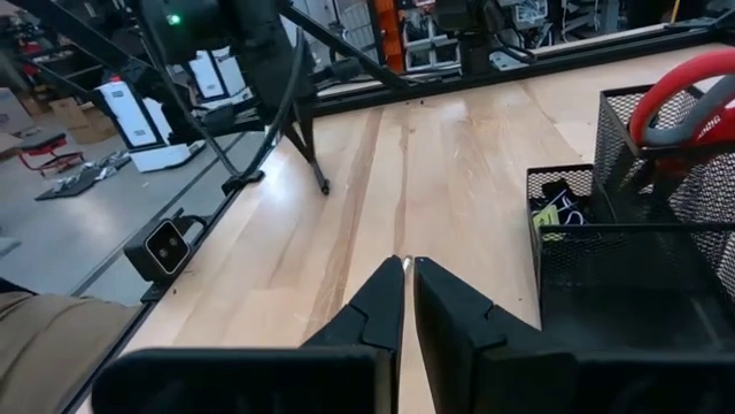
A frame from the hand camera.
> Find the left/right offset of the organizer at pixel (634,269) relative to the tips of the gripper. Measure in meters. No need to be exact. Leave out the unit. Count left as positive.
-0.16
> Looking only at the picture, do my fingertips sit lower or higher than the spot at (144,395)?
higher
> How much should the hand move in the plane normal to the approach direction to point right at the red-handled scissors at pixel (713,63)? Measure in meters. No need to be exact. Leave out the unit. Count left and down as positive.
[-0.13, -0.06]
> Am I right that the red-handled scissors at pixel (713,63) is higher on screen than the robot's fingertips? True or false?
true
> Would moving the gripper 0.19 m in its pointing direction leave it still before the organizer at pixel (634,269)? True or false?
false
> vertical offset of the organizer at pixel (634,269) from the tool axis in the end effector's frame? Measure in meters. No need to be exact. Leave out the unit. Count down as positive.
0.06
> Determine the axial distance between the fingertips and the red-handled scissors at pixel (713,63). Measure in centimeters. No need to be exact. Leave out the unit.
7
